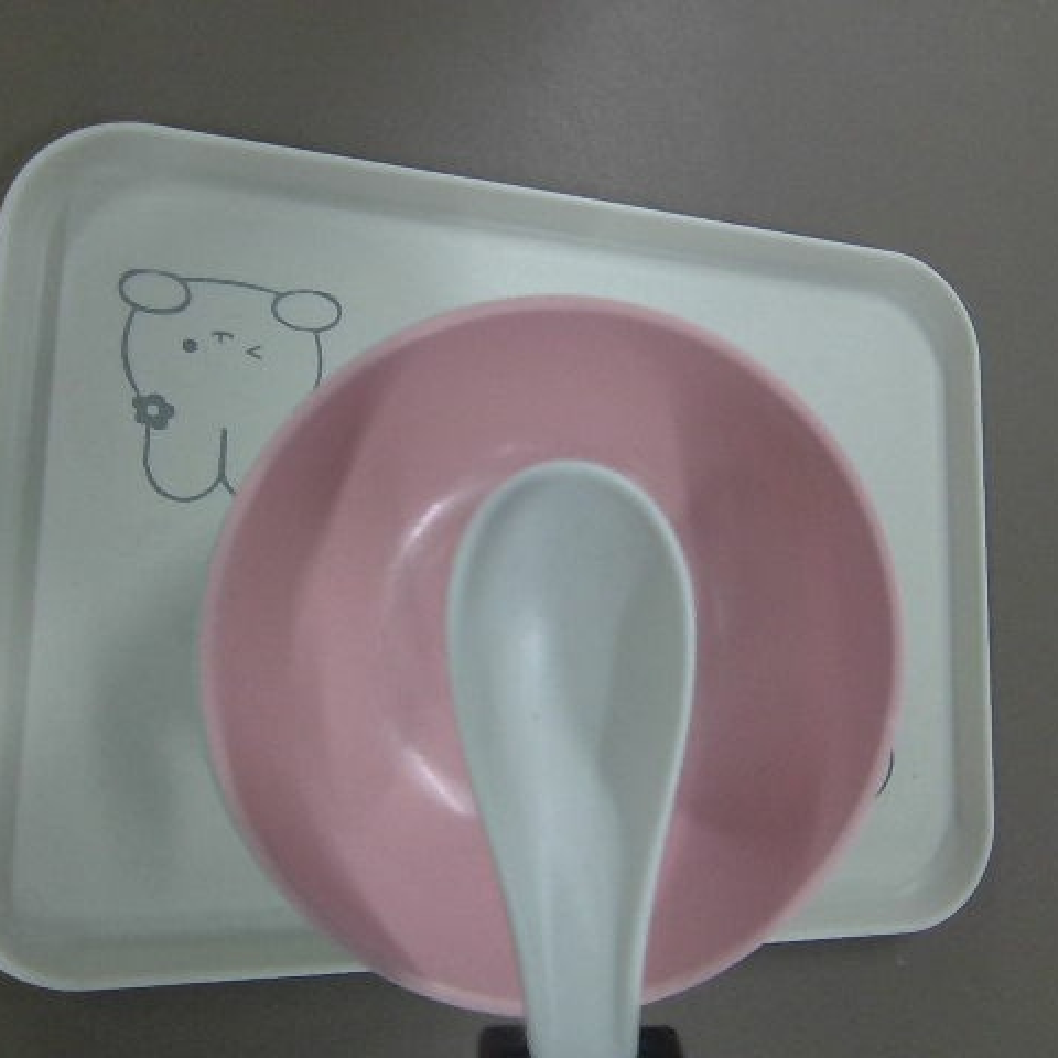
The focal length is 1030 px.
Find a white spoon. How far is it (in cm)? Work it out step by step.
Pixel: (567, 594)
Opposite edges: (468, 759), (679, 759)
Size in pixels = 679 - 468 = 211 px
Physical size ≈ 3.2 cm
Depth = focal length × physical size / size in pixels = 1030 × 3.2 / 211 = 15.6 cm
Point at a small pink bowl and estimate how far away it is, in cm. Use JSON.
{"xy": [327, 706], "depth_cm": 22.2}
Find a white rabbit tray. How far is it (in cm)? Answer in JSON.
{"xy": [98, 869], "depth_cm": 26.0}
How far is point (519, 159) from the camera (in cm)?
32.1
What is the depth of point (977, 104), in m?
0.38
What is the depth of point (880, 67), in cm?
37.1
